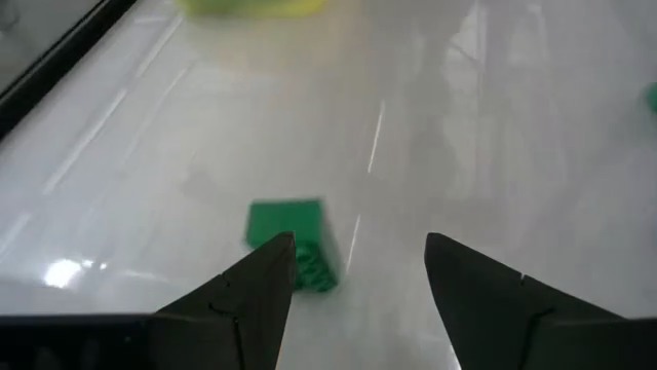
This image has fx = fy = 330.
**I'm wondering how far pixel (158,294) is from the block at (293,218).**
I get 114 millimetres.

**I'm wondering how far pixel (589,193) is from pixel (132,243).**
I get 278 millimetres.

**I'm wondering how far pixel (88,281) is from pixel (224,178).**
I get 103 millimetres.

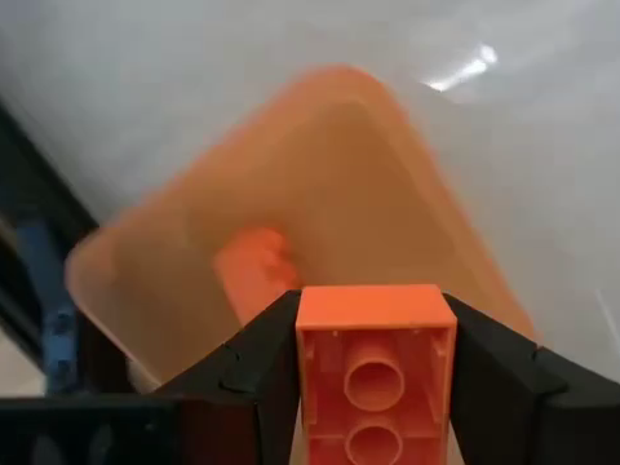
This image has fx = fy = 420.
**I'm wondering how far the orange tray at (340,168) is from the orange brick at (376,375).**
I get 119 millimetres.

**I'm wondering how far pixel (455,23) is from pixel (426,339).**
I get 132 millimetres.

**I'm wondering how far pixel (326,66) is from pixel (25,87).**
I get 135 millimetres.

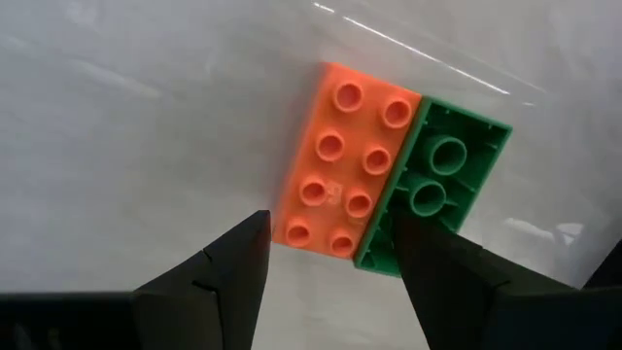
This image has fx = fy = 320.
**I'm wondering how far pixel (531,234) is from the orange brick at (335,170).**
I get 107 millimetres.

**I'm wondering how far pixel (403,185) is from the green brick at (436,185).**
I get 10 millimetres.

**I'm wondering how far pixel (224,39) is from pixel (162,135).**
I get 44 millimetres.

